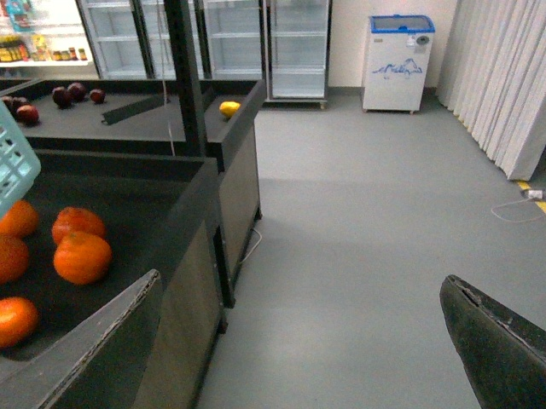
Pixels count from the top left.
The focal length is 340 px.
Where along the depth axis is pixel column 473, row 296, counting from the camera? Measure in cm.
roughly 8.7 centimeters
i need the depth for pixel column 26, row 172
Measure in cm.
roughly 48.8 centimeters
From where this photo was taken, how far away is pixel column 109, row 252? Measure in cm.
roughly 66.0 centimeters
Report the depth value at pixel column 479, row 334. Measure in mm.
roughly 83 millimeters
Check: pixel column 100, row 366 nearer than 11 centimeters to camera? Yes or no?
yes
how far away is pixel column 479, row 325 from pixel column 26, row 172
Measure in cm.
roughly 58.1 centimeters
